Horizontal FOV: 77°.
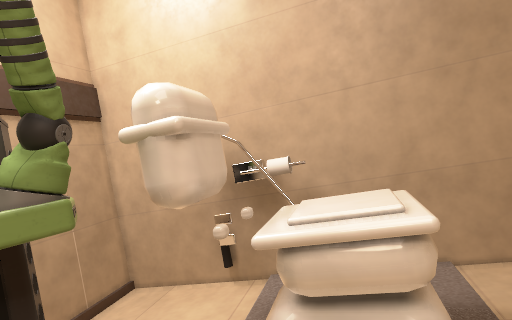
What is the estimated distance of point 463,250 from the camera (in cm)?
177.0

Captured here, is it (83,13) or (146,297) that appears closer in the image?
(146,297)

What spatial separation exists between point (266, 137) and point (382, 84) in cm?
74.7

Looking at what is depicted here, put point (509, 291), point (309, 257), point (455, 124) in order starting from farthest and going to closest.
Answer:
point (455, 124) → point (509, 291) → point (309, 257)

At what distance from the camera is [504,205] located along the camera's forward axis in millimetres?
1703

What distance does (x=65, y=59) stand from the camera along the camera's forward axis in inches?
86.03

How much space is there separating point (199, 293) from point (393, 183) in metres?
1.385

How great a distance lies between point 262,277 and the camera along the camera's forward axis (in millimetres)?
2108

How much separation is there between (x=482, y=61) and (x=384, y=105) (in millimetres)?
524

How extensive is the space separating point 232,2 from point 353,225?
1706mm

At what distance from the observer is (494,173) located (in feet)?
5.601

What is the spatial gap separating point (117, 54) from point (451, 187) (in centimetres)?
233.5

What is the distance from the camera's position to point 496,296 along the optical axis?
55.68 inches

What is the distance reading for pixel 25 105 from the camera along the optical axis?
0.768 meters

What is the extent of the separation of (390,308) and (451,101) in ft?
4.207

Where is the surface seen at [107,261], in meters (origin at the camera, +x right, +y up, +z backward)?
(-1.031, -0.705, -2.226)

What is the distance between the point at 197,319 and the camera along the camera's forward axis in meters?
1.720

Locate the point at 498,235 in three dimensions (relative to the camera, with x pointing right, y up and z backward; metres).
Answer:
(1.301, -0.405, -1.719)

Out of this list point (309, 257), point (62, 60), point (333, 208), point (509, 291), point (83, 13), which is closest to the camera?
point (309, 257)

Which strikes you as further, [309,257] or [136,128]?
[136,128]

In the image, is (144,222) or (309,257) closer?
(309,257)

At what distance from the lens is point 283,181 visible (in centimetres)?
202.9

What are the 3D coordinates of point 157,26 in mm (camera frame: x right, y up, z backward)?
(-679, 921, -2210)
